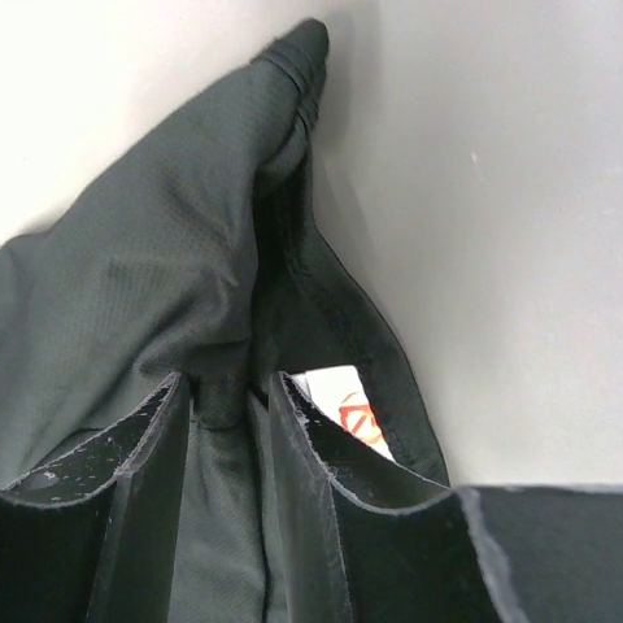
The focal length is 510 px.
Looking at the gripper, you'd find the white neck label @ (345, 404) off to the right in this shot.
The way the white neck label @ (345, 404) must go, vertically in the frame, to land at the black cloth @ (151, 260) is up.
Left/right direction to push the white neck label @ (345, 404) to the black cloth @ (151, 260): left.
